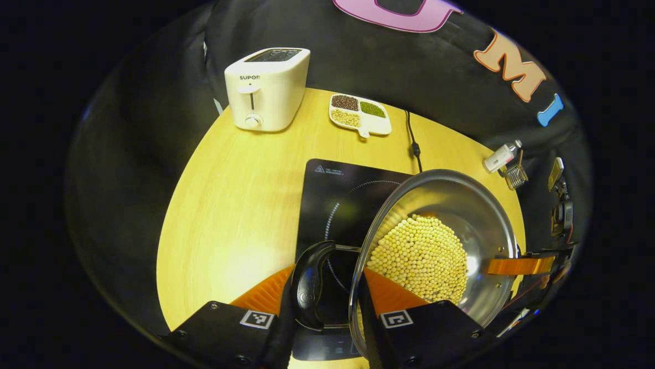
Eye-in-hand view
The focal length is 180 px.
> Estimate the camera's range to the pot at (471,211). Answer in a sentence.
Measured from the camera, the pot at (471,211) is 18.1 cm away.
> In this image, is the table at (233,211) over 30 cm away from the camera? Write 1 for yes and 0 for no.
0
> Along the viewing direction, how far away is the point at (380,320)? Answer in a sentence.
The camera is separated from the point at (380,320) by 5.7 cm.
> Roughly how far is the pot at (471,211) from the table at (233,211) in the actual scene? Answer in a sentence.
Measured point to point, the pot at (471,211) and the table at (233,211) are 34.4 cm apart.
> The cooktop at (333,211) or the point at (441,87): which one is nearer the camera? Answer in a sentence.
Comparing the cooktop at (333,211) and the point at (441,87), the smaller distance from the camera belongs to the cooktop at (333,211).
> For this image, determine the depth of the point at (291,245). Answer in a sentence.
The camera sees the point at (291,245) at a depth of 22.8 cm.
